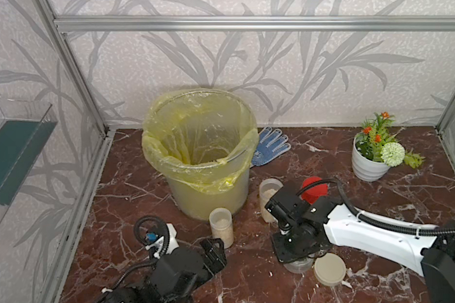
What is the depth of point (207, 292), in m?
0.879
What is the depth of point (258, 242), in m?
0.961
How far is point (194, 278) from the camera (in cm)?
58.1
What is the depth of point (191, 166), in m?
0.765
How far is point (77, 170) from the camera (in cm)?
112.7
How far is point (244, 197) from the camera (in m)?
1.031
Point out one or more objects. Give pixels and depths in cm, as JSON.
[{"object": "open clear oatmeal jar small", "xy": [221, 217], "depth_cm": 88.3}, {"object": "blue dotted work glove", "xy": [272, 143], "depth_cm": 118.5}, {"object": "white pot artificial flowers", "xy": [374, 148], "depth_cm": 98.3}, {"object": "mesh trash bin yellow bag", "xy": [204, 144], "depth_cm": 103.5}]
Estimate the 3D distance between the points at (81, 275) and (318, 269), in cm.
60.0
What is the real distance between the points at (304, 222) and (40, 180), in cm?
72.4
